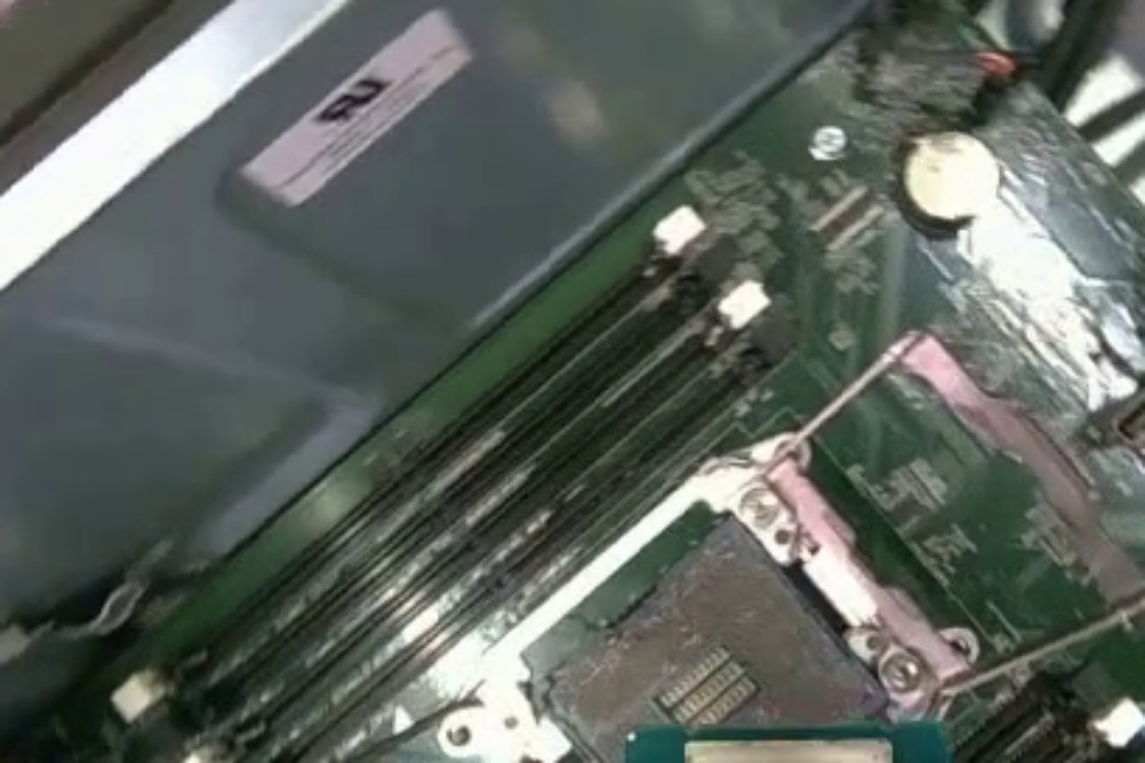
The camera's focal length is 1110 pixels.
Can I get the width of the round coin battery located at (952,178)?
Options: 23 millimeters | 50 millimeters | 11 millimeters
23 millimeters

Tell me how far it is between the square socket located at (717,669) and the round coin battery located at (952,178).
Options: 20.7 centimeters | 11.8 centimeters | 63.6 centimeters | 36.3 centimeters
11.8 centimeters

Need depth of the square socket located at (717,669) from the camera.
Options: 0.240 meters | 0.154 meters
0.240 meters

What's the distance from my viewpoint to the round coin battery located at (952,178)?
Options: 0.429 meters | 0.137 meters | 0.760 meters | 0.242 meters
0.242 meters

